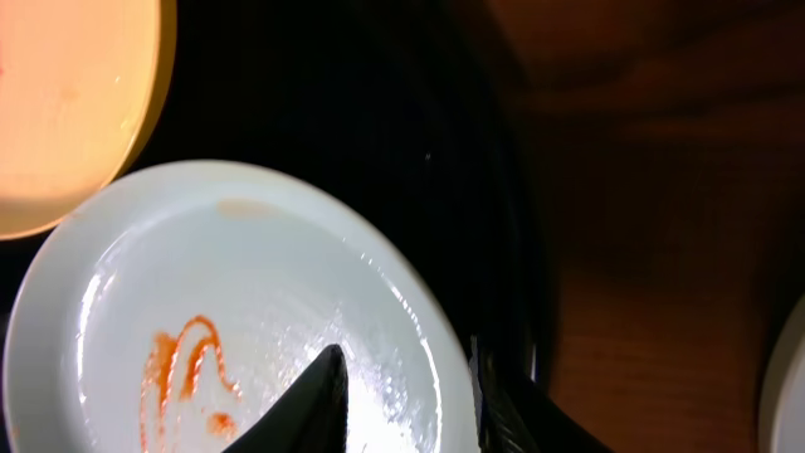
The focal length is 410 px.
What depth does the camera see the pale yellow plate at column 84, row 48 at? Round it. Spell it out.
fifteen centimetres

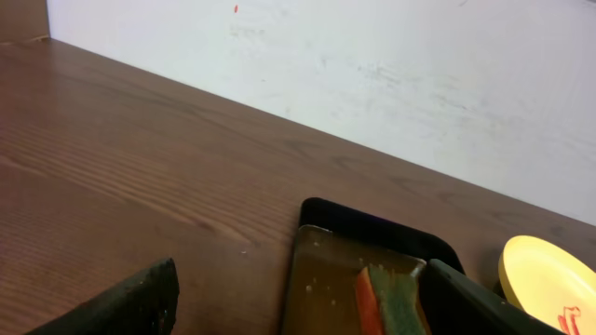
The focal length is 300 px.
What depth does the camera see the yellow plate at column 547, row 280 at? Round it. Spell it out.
thirty-eight centimetres

